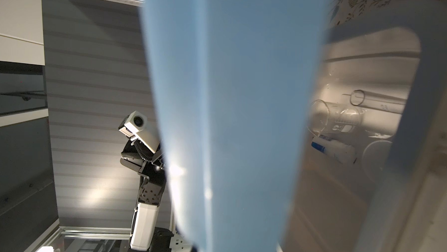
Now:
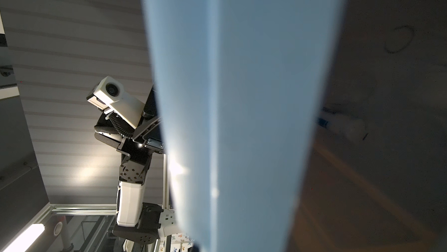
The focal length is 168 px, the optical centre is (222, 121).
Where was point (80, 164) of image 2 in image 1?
[93, 186]
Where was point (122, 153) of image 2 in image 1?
[141, 176]
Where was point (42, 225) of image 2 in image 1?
[51, 248]
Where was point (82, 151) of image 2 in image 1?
[98, 173]
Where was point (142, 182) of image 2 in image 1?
[158, 204]
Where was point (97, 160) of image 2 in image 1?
[110, 182]
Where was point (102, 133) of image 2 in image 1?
[127, 158]
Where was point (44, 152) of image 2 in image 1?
[62, 173]
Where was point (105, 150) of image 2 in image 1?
[119, 173]
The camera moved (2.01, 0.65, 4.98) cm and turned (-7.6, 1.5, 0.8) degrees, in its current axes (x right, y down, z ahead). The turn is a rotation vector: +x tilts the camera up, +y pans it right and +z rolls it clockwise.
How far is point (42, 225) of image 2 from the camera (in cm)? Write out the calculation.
Match in image 1: (51, 248)
Lens distortion: small, but non-square pixels can throw off triangulation
Estimated depth ≈ 70.9 cm
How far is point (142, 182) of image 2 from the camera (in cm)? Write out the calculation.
Match in image 1: (158, 204)
Lens distortion: small, but non-square pixels can throw off triangulation
Estimated depth ≈ 41.9 cm
